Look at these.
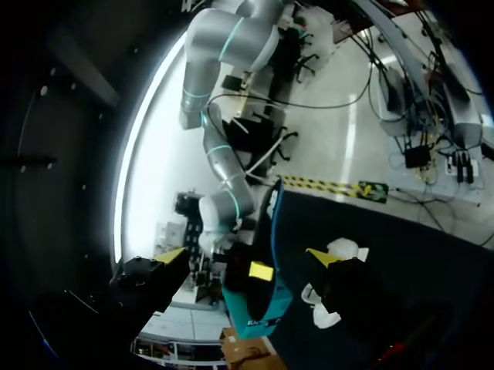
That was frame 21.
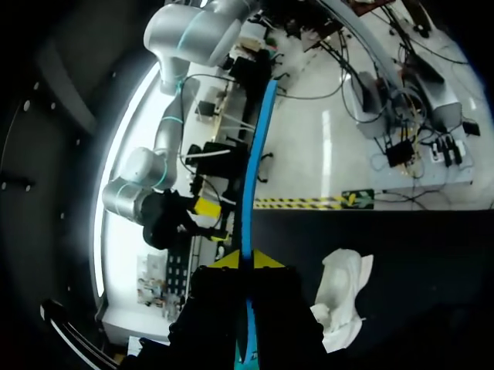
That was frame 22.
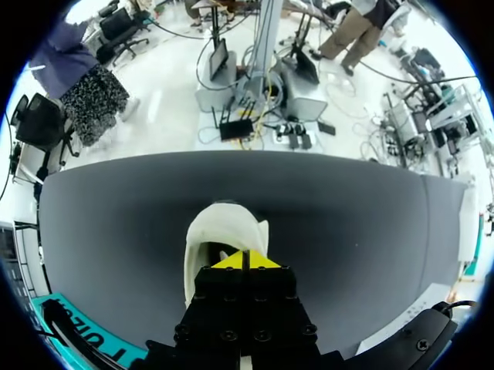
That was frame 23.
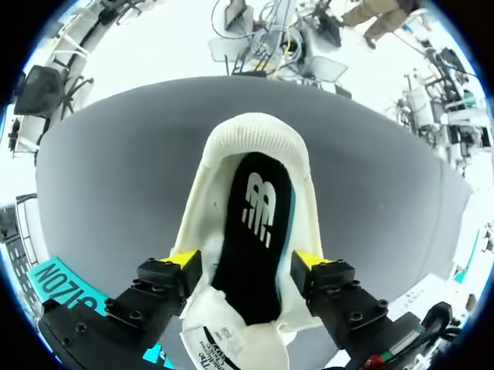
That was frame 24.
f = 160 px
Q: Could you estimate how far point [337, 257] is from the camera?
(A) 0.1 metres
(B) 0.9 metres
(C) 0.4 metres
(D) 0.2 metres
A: (D) 0.2 metres
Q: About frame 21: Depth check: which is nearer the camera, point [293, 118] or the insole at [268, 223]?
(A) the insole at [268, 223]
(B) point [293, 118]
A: (A) the insole at [268, 223]
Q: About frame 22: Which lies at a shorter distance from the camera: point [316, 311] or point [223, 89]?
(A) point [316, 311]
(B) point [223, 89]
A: (A) point [316, 311]
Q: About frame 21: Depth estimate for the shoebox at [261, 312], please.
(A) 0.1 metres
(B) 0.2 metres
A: (B) 0.2 metres
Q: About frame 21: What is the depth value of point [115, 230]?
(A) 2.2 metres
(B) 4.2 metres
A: (A) 2.2 metres
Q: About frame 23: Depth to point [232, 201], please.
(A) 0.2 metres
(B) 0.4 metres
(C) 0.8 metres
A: (A) 0.2 metres
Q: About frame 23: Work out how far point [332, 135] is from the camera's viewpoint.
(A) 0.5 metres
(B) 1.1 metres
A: (B) 1.1 metres
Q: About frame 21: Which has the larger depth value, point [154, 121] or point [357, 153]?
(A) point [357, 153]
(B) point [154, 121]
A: (B) point [154, 121]
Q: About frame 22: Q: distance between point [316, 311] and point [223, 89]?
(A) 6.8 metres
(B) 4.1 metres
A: (B) 4.1 metres
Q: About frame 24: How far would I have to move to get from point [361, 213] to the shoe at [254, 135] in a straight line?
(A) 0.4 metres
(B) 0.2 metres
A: (B) 0.2 metres
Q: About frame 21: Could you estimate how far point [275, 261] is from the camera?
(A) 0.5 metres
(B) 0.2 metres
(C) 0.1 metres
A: (B) 0.2 metres
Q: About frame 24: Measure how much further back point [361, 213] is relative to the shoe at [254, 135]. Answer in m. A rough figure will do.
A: 0.1 metres
